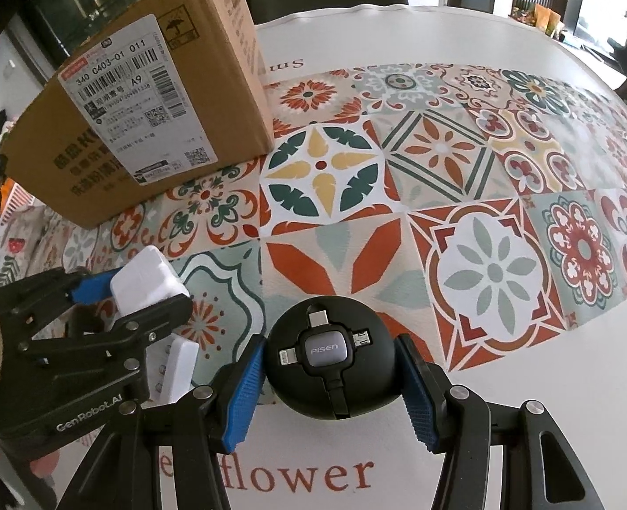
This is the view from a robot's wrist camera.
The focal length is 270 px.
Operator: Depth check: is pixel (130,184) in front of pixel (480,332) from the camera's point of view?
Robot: no
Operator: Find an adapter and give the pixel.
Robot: (146,282)
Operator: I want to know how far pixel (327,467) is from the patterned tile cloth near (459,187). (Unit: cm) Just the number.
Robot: 19.0
